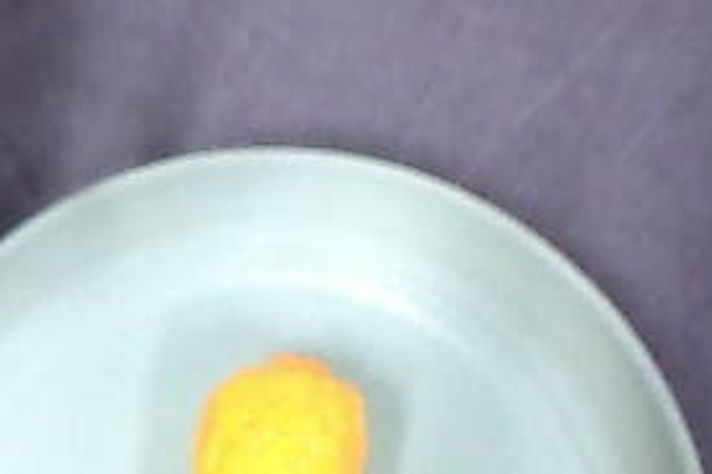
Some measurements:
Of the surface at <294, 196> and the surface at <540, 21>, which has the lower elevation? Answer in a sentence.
The one that's lower is the surface at <540, 21>.
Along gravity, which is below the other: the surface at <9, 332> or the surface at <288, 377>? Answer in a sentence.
Of the surface at <9, 332> and the surface at <288, 377>, the surface at <9, 332> is lower.
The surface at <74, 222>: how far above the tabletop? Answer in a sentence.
Relative to the tabletop, the height of the surface at <74, 222> is 25 mm.
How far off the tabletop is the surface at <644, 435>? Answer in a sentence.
Relative to the tabletop, the height of the surface at <644, 435> is 21 mm.
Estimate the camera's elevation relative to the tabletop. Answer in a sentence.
The lens's height over the tabletop is 292 mm.
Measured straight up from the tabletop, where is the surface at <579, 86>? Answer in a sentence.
The surface at <579, 86> is 0 mm above the tabletop.
